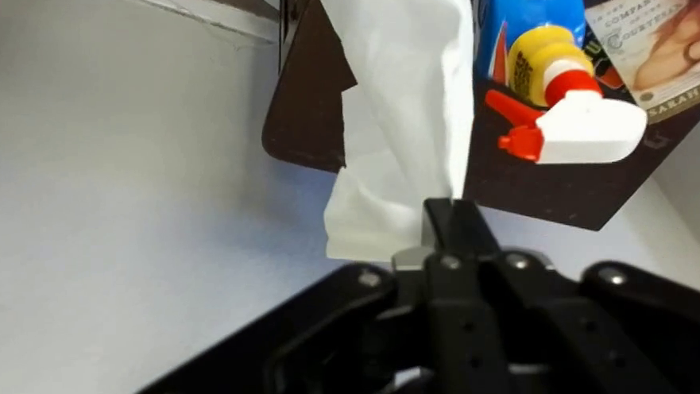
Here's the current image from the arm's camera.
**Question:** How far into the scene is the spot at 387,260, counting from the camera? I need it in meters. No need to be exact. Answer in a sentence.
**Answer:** In camera coordinates, the spot at 387,260 has a depth of 0.18 m.

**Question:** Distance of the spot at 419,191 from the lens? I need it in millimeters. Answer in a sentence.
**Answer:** The spot at 419,191 lies at roughly 177 mm from the camera.

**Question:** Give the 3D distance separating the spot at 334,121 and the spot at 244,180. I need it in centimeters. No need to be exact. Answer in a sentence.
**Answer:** Going straight from the spot at 334,121 to the spot at 244,180 covers 39 cm.

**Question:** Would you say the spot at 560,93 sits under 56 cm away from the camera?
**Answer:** yes

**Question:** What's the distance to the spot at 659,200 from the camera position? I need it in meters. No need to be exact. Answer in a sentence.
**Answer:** The range from the camera to the spot at 659,200 is 1.56 m.

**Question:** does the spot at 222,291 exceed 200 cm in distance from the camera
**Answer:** no

